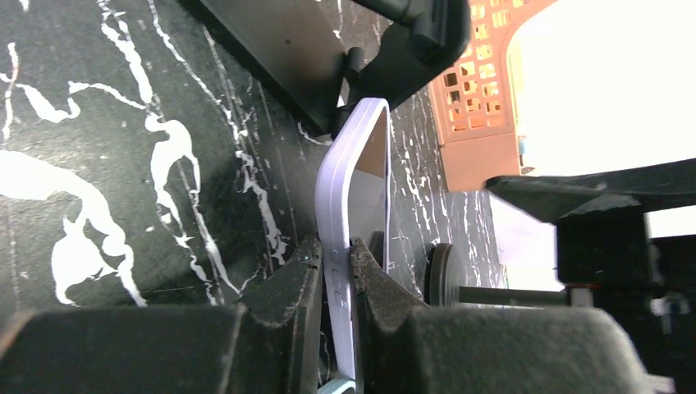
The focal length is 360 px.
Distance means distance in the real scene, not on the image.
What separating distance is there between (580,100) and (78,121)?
2.531 feet

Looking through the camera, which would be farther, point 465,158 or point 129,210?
point 465,158

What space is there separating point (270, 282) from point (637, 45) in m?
0.76

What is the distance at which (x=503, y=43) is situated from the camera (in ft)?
1.23

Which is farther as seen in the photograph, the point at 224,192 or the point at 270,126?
the point at 270,126

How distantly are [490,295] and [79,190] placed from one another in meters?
0.38

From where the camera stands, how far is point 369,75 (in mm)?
208

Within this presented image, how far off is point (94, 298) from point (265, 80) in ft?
0.39

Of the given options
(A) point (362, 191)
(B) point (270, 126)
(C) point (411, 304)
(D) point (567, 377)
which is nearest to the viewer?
(D) point (567, 377)

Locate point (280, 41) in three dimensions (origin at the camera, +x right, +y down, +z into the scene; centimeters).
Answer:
(-3.1, -8.0, 17.9)

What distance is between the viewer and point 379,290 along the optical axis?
3.44 inches

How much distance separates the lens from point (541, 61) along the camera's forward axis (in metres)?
0.65

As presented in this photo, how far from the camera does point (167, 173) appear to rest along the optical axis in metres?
0.13

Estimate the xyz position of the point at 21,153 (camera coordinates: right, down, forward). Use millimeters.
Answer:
(-85, -13, 93)

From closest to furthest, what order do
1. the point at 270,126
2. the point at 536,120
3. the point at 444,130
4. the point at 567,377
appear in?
the point at 567,377 → the point at 270,126 → the point at 444,130 → the point at 536,120

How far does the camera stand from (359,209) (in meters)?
0.14

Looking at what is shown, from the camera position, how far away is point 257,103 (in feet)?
0.56

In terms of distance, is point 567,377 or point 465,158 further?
point 465,158

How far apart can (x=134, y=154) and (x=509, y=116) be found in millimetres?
392

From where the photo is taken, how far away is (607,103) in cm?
63.3

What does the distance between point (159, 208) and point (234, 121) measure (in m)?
0.05

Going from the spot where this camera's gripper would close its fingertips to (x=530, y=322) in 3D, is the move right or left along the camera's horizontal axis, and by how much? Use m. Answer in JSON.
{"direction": "right", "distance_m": 0.020}

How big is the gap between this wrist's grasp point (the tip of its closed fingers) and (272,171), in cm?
5.3

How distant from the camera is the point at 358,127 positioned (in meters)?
0.14

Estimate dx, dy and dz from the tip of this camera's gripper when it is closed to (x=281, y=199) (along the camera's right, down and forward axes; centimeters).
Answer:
(-2.8, -1.8, 3.2)

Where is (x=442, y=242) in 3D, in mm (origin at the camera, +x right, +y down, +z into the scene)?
(123, 51, 432)

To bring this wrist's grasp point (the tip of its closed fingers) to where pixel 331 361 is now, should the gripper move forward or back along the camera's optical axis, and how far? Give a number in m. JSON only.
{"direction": "forward", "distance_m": 0.044}
